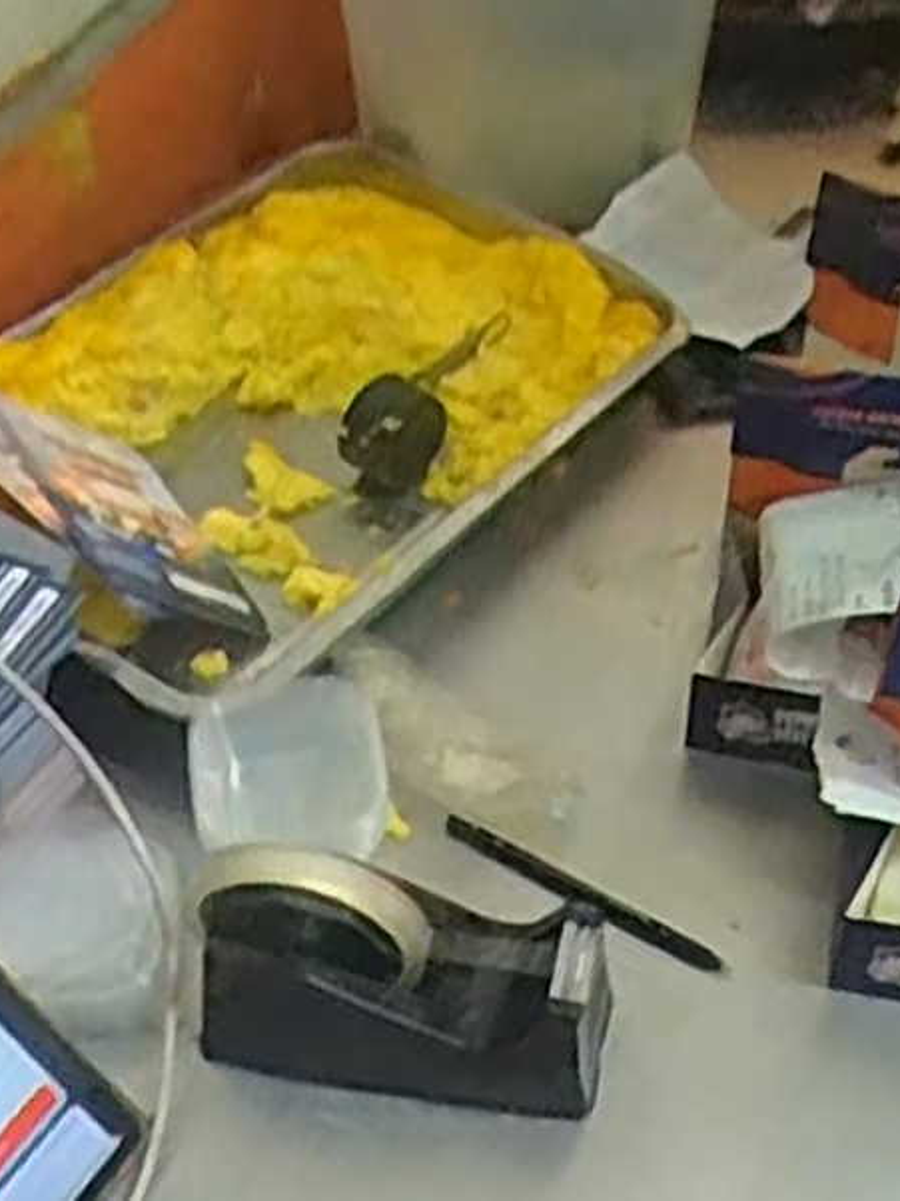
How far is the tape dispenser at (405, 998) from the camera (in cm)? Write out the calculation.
Edge pixels: (201, 949), (611, 1017)
Actual size ≈ 15.8 cm
Apparent size = √((611 − 201)² + (1017 − 949)²) = 416 px
Focal length ≈ 1560 px
Depth = focal length × actual size / apparent size = 1560 × 15.8 / 416 = 59.2 cm
